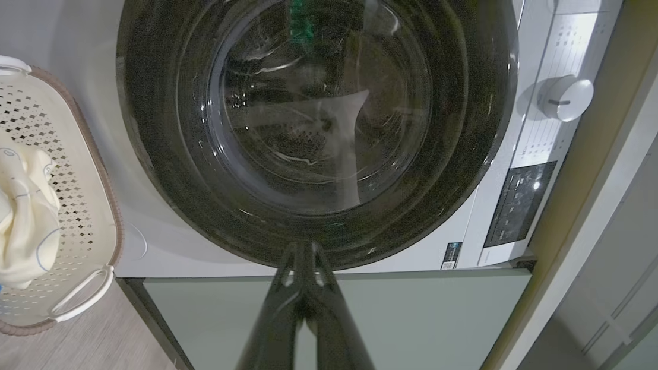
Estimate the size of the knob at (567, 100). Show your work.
Actual size ≈ 5.1 cm
Edge pixels: (561, 120), (575, 77)
Apparent size = √((575 − 561)² + (120 − 77)²) = 45 px
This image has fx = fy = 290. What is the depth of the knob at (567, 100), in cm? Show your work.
Distance from the camera = focal length × actual size / apparent size = 290 × 5.1 / 45 = 32.9 cm
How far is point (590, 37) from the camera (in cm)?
31.3
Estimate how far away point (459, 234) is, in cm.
49.0
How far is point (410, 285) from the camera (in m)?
0.568
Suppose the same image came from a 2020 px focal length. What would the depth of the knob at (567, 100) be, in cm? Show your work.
Distance from the camera = focal length × actual size / apparent size = 2020 × 5.1 / 45 = 228.9 cm
